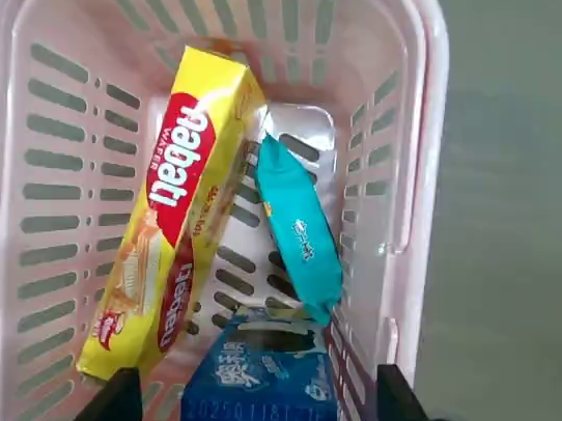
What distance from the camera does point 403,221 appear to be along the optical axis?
0.536 feet

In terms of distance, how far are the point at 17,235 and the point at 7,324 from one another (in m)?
0.042

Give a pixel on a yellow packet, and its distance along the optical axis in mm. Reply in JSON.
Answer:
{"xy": [174, 211], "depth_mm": 223}

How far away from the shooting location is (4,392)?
18.9cm

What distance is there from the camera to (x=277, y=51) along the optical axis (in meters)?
0.242

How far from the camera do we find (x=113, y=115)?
0.872 ft

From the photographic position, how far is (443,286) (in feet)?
1.018

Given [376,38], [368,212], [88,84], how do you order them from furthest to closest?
[88,84], [368,212], [376,38]

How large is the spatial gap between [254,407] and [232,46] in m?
0.197

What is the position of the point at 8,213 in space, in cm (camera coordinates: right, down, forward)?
(-12.6, 0.1, 18.5)

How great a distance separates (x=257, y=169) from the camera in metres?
0.267

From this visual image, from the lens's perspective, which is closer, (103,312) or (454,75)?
(103,312)

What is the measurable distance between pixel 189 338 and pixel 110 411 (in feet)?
0.696

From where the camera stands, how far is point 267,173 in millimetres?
266

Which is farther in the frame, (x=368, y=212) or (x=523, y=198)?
(x=523, y=198)

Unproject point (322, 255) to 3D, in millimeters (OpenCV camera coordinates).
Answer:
(28, 31, 271)

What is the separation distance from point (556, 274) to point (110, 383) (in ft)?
1.062

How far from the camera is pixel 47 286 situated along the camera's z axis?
0.215 meters

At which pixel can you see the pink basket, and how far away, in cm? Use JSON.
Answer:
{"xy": [423, 133], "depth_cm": 15.8}

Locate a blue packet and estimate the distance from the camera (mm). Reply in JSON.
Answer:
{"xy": [257, 407], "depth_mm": 142}

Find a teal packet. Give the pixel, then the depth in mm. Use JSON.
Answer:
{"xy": [299, 231], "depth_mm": 270}
